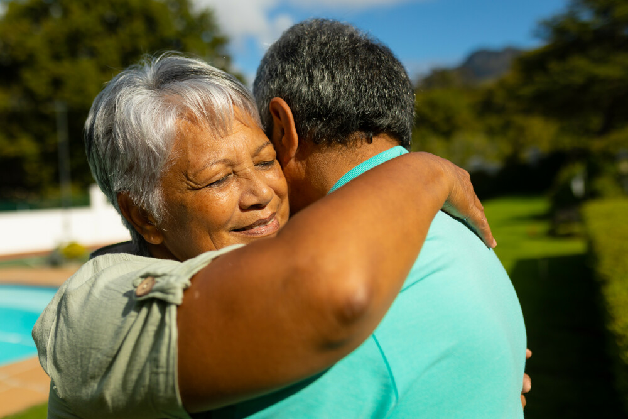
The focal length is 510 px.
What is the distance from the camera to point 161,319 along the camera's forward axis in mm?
1074

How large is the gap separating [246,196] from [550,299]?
887 centimetres

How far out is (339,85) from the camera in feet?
5.13

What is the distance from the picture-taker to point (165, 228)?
5.86ft

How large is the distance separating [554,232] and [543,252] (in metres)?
3.83

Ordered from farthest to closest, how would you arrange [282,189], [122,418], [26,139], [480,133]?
[480,133] > [26,139] > [282,189] > [122,418]

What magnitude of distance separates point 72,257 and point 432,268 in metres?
16.9

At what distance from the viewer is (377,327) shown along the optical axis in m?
1.16

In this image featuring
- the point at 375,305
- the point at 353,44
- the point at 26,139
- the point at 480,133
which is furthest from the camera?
the point at 480,133

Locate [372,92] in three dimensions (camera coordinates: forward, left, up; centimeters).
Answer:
(157, -18, 36)

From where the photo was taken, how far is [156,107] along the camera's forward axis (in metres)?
1.65

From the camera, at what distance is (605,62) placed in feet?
113

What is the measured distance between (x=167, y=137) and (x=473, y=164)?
4415 cm

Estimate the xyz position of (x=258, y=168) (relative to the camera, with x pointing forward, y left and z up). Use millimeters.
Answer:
(1825, 199, 148)

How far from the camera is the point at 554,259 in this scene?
12828mm

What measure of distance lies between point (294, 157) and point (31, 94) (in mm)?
31293

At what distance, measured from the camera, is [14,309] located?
12977mm

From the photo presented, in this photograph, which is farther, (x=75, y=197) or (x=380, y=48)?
(x=75, y=197)

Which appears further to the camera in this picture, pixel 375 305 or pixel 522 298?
pixel 522 298

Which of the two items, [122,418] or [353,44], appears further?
[353,44]

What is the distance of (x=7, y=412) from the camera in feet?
17.2

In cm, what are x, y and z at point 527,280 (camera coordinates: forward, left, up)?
(1073, -448, -149)

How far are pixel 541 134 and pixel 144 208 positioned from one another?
4793 cm
